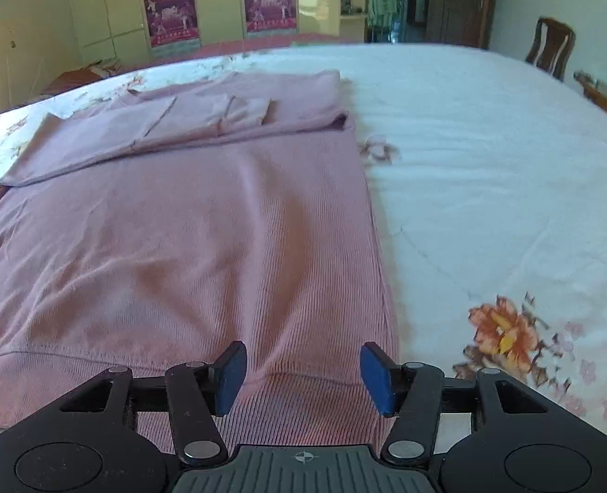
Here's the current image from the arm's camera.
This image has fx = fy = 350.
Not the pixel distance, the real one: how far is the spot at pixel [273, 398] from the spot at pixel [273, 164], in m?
~0.218 metres
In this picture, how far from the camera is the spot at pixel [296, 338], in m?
~0.190 metres
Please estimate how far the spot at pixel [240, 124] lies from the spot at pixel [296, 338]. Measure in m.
~0.261 metres
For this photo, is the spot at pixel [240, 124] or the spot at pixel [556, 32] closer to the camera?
The spot at pixel [240, 124]
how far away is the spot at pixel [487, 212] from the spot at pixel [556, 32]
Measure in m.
~2.474 metres
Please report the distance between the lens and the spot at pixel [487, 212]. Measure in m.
~0.270 metres
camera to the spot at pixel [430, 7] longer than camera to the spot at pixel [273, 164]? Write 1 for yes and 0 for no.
1
